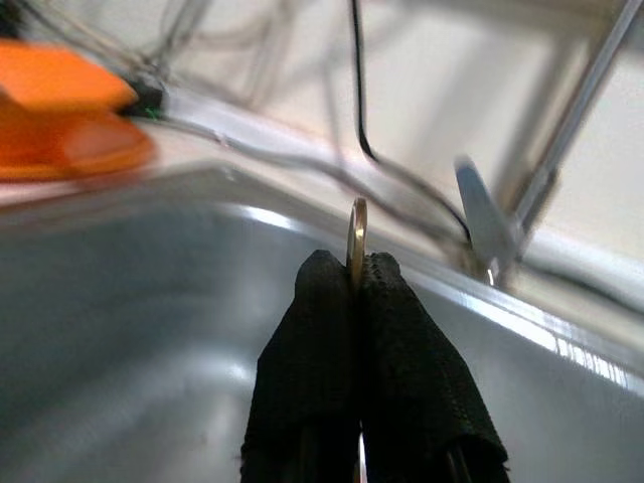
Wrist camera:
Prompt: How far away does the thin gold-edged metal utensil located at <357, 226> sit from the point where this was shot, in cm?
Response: Its depth is about 9.3 centimeters.

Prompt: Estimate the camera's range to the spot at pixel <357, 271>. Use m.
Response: 0.086 meters or so.

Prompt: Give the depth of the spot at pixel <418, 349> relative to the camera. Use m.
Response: It's 0.064 meters away.

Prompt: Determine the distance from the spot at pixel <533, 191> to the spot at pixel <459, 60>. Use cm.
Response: Approximately 13.5 centimeters.

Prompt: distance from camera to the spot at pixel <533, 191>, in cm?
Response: Roughly 29.2 centimeters from the viewpoint.

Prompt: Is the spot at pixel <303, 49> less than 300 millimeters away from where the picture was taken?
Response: Nope

